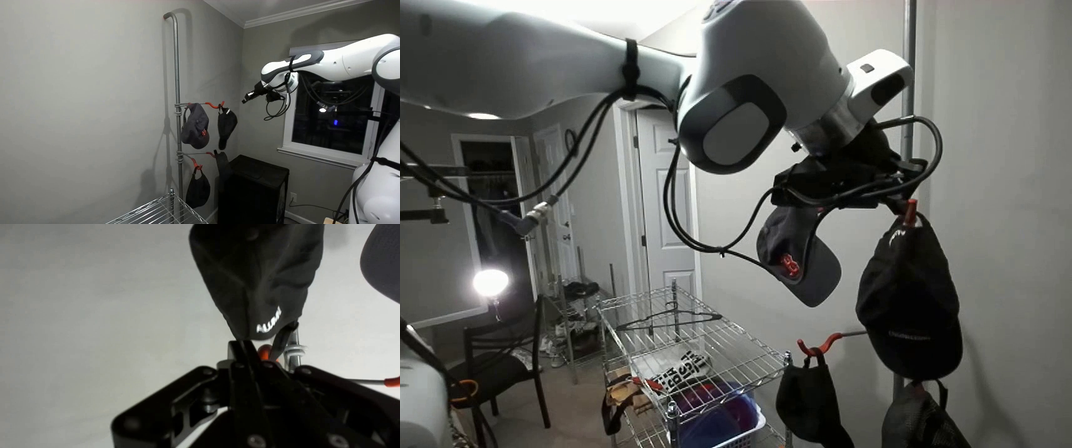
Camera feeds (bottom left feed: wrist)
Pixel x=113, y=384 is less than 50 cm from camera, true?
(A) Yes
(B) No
B
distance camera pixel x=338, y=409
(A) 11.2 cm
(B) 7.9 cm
A
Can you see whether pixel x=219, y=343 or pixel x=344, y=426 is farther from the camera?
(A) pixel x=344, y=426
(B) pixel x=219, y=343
B
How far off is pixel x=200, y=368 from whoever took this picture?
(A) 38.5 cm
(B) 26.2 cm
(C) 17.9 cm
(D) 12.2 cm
D
